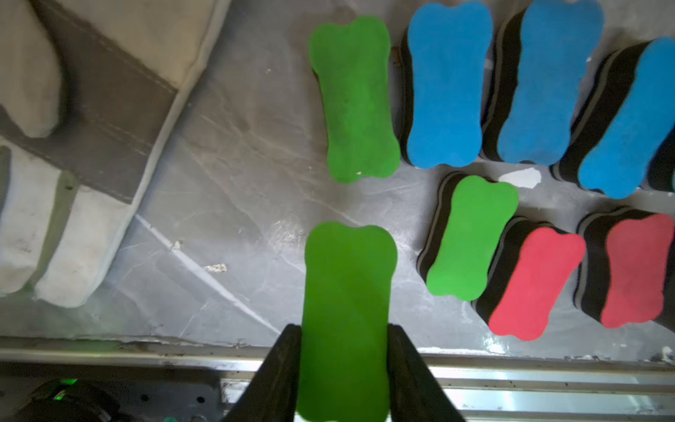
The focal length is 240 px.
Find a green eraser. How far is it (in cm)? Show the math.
Location: (350, 50)
Edges: (323, 105), (388, 94)
Span in pixels = √((388 - 323)² + (105 - 94)²) = 66 px
True span ≈ 3.2 cm
Depth = focal length × true span / span in pixels = 240 × 3.2 / 66 = 11.6 cm
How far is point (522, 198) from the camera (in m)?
0.15
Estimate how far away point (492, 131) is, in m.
0.13
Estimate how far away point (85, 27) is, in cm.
11.9
